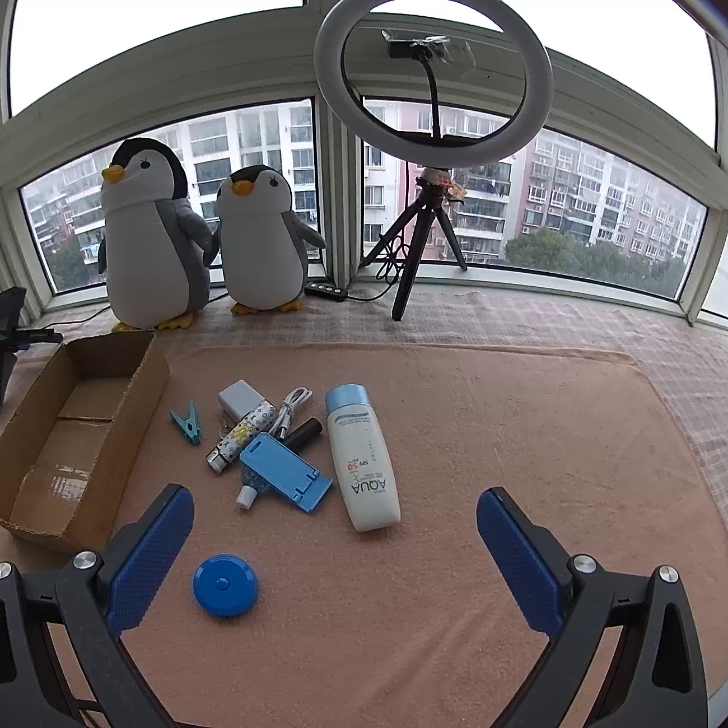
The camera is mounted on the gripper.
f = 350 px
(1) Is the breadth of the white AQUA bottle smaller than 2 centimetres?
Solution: No
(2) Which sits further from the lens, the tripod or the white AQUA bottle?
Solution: tripod
